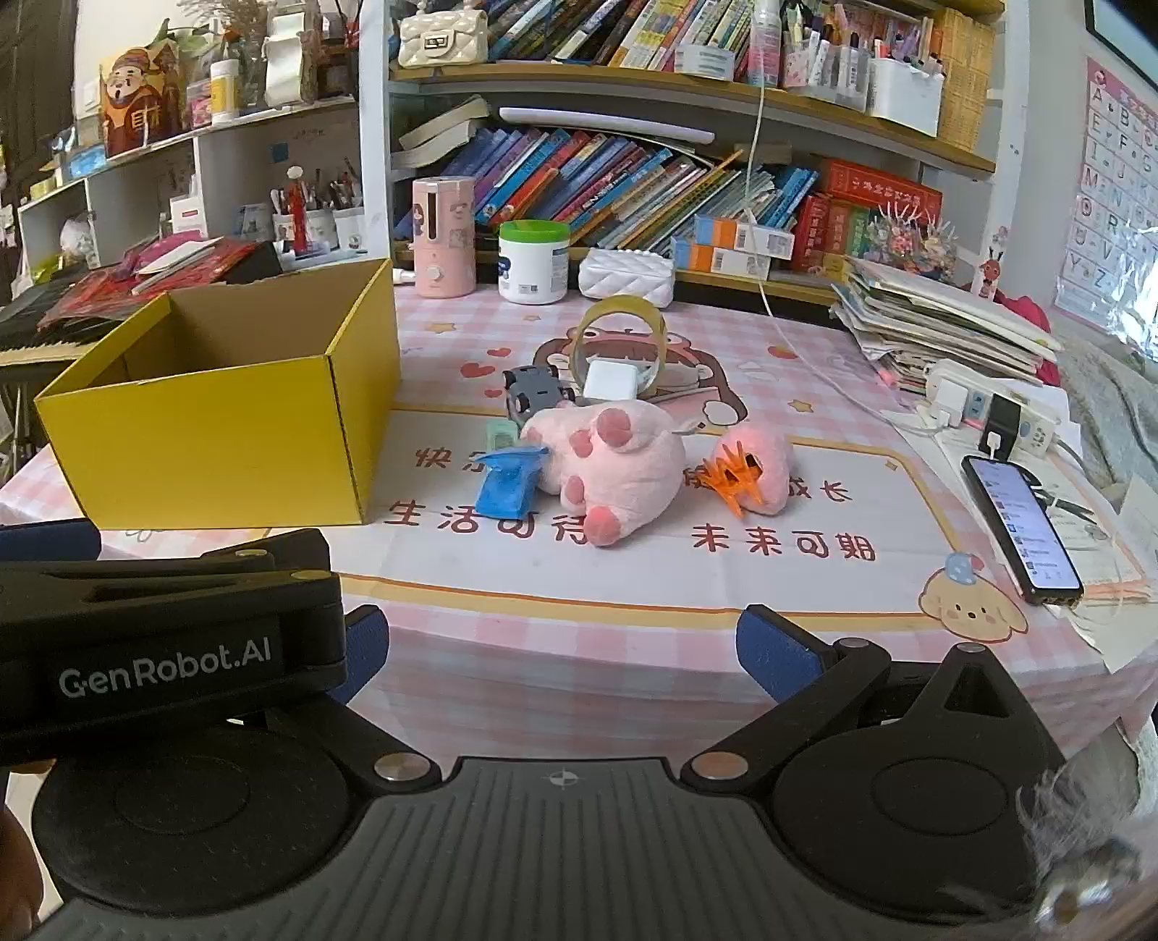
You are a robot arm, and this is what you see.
What is the depth value of the pink plush toy? I need it in cm.
31.1
Judging by the image, how wide do you think the pink plush toy is? I need it in cm.
9.1
Check which of the grey toy car and the pink canister is farther from the camera.
pink canister
Check which of the phone and the green lid is farther from the camera.
green lid
What's the distance to the white charger block from the camera position? I need it in cm.
44.1
How far back from the lens is the blue clip? I need it in cm.
33.5
